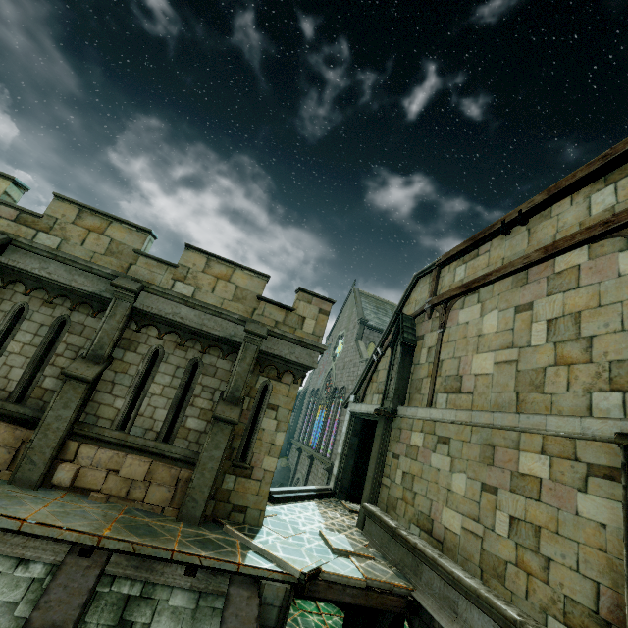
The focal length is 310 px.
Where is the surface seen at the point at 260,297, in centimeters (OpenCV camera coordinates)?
(-158, -48, 927)

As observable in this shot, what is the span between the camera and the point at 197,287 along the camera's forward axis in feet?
29.3

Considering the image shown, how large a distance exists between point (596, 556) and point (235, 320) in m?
8.43

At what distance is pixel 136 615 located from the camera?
533 centimetres

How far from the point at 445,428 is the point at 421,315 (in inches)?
200

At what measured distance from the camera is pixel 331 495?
45.6 ft

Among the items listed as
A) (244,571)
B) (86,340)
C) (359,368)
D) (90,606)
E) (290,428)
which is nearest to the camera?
(90,606)

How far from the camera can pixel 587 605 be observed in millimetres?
4625

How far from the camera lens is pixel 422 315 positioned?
12.6 m

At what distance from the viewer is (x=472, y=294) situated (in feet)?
33.1

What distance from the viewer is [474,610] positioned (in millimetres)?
5883

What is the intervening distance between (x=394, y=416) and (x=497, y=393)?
13.5 ft

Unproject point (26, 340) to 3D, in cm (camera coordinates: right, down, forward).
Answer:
(-701, 63, 764)

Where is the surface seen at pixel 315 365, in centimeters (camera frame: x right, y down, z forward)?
(4, 152, 923)

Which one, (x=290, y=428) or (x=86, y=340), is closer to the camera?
(x=86, y=340)

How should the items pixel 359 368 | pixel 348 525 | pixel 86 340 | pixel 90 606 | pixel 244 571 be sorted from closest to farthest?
1. pixel 90 606
2. pixel 244 571
3. pixel 86 340
4. pixel 348 525
5. pixel 359 368

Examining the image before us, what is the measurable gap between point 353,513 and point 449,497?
5964mm

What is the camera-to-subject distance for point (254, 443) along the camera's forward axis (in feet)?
27.9

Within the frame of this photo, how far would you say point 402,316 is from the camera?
12844 mm

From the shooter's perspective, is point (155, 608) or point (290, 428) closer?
point (155, 608)

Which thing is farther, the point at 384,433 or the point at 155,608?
the point at 384,433

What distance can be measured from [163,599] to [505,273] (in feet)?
34.8

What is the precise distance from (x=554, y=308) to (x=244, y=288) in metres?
7.86
